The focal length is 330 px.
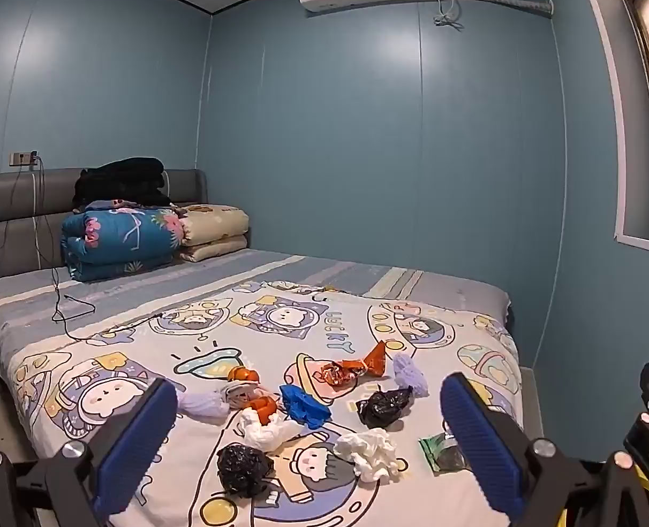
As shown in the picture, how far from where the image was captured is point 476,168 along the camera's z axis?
1649 millimetres

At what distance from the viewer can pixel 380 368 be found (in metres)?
0.64

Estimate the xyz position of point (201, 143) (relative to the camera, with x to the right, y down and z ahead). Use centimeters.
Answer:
(-104.2, -105.1, 257.1)

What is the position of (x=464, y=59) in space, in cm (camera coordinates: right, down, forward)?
(83.5, -121.7, 154.8)

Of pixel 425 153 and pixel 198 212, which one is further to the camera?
pixel 198 212

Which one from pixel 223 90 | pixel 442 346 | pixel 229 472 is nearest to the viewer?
pixel 229 472

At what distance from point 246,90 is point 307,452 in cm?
254.6

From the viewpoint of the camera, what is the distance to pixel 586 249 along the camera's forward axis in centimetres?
105.9

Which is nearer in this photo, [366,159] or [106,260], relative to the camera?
[106,260]

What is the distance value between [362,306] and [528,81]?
1.62m

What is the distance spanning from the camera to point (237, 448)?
0.34 meters

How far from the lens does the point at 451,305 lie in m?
1.24

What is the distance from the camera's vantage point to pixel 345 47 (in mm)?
1866

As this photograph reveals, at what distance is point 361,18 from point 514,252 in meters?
1.79

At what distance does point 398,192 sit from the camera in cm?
188.8

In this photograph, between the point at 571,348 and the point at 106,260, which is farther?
the point at 106,260

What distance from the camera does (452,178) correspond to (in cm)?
172.3

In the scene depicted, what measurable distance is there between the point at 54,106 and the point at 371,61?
2084 mm

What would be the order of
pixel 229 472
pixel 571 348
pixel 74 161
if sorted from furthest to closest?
pixel 74 161 > pixel 571 348 > pixel 229 472

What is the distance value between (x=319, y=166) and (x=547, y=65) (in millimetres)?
1626

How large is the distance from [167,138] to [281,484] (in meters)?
2.66

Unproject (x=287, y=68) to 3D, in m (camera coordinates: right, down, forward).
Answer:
(-0.247, -1.429, 2.086)

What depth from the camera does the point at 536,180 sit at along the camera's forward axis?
149.4 centimetres
